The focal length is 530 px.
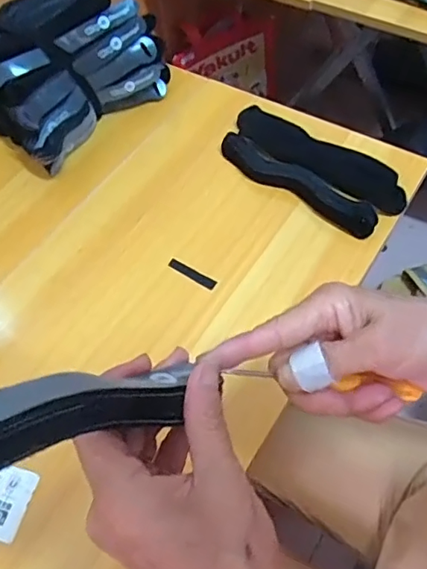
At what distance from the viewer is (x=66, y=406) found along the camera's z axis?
0.638 ft

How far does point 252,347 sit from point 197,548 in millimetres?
96

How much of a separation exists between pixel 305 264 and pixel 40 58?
36.9cm

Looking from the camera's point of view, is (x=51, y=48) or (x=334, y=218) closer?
(x=334, y=218)

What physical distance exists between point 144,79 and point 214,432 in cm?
48.7

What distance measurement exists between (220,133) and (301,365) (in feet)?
1.244

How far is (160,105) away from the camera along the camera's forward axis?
2.100 ft

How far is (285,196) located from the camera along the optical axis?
553mm

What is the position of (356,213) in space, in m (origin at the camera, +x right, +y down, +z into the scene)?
(0.137, -0.068, 0.496)

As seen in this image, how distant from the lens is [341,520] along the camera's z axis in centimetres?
50.4

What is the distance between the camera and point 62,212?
1.918ft

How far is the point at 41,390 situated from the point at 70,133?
1.581 ft

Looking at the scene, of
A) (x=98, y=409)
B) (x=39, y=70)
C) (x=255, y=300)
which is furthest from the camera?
(x=39, y=70)

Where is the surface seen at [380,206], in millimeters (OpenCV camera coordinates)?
(171, -80, 528)

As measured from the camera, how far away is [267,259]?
51.4 centimetres

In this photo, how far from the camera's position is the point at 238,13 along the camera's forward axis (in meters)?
1.029

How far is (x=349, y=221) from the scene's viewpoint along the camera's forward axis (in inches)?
19.87

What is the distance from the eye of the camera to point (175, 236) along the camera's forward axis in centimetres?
53.1

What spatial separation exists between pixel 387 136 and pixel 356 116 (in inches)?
7.09

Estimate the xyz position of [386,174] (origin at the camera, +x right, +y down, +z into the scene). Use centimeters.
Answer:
(17.8, -11.4, 52.8)

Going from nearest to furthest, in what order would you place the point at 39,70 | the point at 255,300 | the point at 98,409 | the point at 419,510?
1. the point at 98,409
2. the point at 419,510
3. the point at 255,300
4. the point at 39,70

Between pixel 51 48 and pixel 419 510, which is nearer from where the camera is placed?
pixel 419 510

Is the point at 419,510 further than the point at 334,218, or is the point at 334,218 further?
the point at 334,218
